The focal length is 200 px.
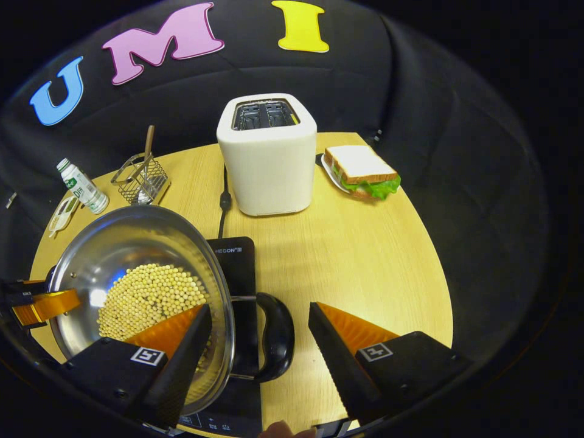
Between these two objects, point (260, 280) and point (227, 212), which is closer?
point (260, 280)

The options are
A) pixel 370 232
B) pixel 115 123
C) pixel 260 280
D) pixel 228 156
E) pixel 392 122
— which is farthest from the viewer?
pixel 392 122

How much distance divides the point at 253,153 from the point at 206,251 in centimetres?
13.5

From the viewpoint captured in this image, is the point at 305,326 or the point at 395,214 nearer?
the point at 305,326

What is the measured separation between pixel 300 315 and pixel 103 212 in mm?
559

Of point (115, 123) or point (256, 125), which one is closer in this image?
point (256, 125)

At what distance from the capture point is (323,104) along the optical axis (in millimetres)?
593

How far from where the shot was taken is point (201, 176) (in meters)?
0.41

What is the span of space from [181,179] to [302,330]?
1.413 feet

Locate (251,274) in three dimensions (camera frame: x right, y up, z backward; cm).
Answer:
(-4.5, -7.2, -21.5)

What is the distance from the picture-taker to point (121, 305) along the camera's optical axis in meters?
0.16

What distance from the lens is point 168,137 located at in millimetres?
534

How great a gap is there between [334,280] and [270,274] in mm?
90

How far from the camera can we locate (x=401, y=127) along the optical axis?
0.64 m

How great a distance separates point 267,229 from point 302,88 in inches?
22.16

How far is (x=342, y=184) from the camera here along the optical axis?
33.3 cm

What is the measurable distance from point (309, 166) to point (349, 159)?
136 mm

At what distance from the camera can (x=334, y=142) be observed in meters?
0.47

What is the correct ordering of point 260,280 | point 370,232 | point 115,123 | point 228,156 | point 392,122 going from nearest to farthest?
point 228,156, point 260,280, point 370,232, point 115,123, point 392,122

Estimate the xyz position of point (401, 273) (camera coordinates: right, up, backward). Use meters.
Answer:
(0.170, -0.089, -0.255)

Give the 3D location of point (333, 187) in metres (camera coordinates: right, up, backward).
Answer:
(0.080, 0.068, -0.366)

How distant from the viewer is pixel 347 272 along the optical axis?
0.26 metres

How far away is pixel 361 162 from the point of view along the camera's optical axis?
33.4 centimetres
